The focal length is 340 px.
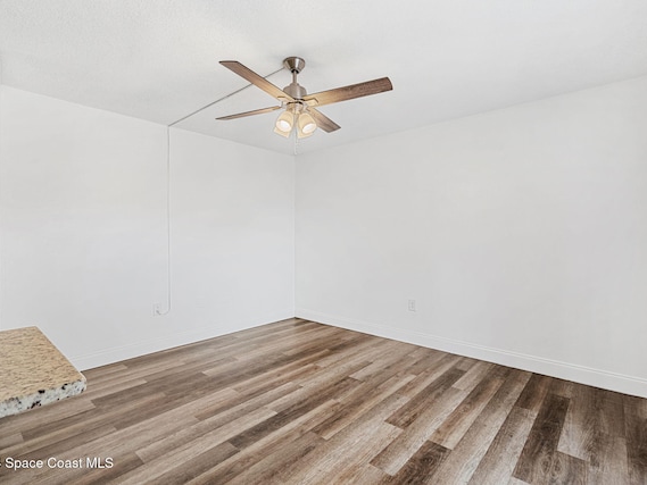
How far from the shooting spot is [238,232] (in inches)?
166

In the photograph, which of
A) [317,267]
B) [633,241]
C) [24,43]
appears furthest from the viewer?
[317,267]

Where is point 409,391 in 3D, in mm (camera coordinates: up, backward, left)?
(-1129, -2565, -654)

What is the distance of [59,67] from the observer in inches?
91.8

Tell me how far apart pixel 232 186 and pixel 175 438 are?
285 cm

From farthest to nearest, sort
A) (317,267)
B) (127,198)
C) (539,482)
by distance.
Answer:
(317,267)
(127,198)
(539,482)

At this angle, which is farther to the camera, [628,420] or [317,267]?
[317,267]

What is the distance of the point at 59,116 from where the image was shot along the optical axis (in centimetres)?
287

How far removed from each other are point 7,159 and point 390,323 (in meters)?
3.79

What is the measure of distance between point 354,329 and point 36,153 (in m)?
3.56

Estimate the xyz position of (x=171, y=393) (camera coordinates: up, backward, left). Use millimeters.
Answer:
(-1135, -2537, 1144)

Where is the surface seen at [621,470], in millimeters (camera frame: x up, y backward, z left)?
(-1155, -1712, -1505)

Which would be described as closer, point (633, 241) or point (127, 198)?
point (633, 241)

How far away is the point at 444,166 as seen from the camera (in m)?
3.46

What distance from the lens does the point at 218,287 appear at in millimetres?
4017

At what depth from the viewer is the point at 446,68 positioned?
237 centimetres

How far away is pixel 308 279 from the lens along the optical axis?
4.73m

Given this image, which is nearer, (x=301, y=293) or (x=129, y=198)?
(x=129, y=198)

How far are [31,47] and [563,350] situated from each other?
14.3ft

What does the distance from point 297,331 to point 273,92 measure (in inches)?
115

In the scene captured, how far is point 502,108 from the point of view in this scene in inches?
121

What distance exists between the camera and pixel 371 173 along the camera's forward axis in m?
4.05

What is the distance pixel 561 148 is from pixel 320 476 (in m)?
2.98
